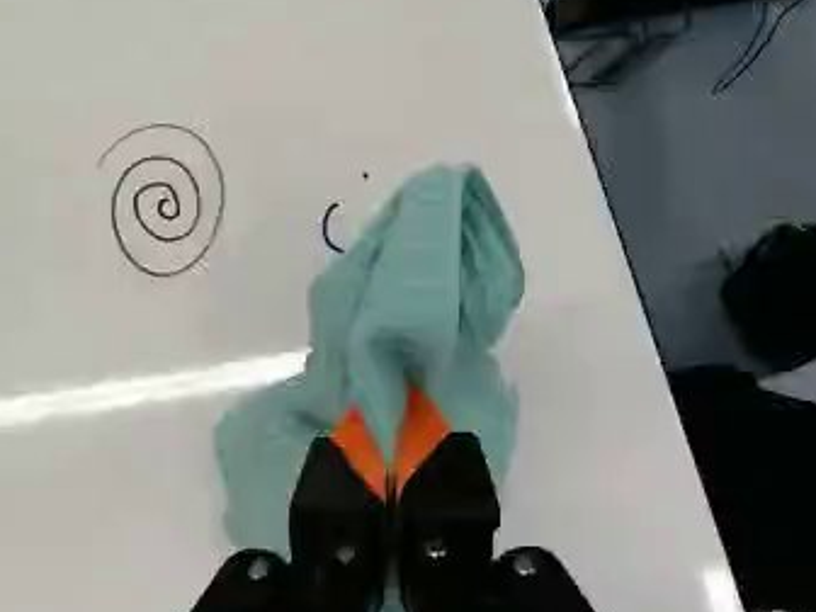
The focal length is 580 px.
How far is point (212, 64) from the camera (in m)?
0.385
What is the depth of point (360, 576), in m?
0.123
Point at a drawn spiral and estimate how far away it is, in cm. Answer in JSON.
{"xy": [161, 166], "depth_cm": 36.6}
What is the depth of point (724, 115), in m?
1.250
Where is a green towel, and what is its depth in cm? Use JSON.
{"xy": [416, 304], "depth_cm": 19.2}
